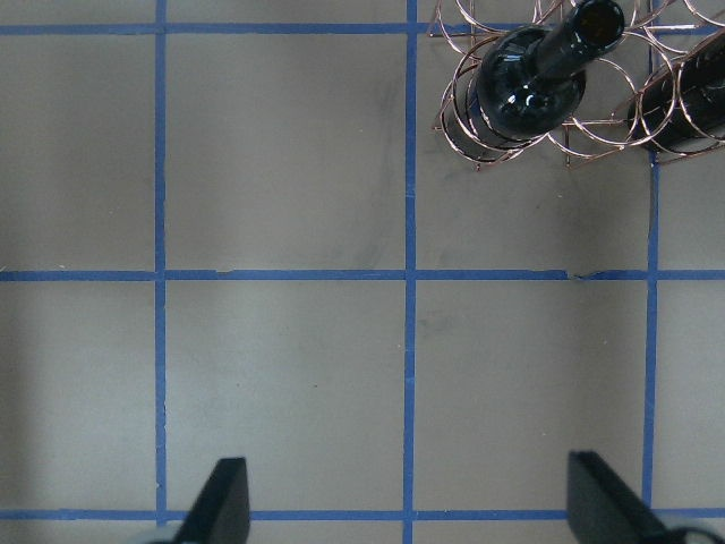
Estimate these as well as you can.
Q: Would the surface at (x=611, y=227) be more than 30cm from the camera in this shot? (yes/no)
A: yes
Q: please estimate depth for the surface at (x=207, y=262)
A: 51.0cm
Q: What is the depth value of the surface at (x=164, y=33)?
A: 50.2cm
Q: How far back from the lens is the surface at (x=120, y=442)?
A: 51.6cm
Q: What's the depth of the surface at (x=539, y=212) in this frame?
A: 50.9cm
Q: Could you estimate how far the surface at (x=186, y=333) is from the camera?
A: 51.2cm
